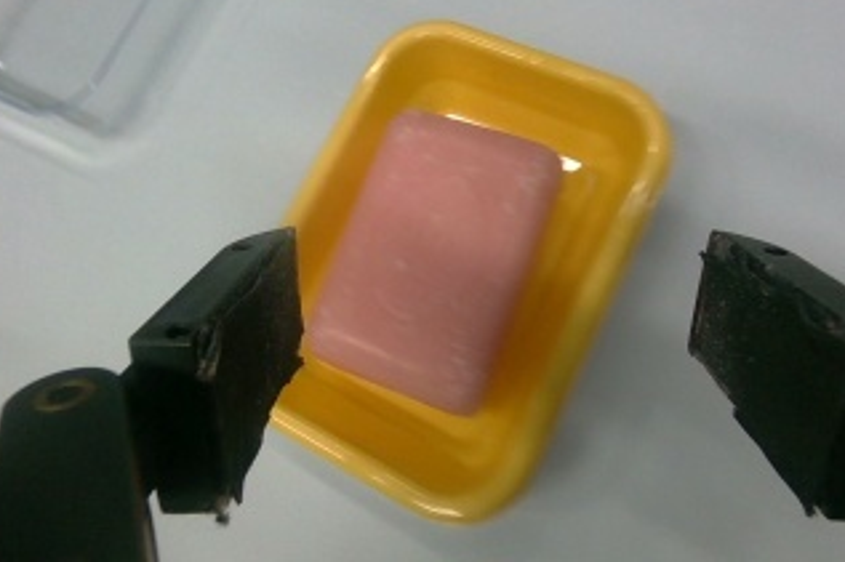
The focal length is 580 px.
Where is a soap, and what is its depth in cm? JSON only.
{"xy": [435, 254], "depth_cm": 15.3}
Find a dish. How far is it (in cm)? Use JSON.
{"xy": [619, 97], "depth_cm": 16.1}
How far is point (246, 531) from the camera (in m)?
0.18
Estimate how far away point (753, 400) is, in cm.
8.5
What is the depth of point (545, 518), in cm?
17.1
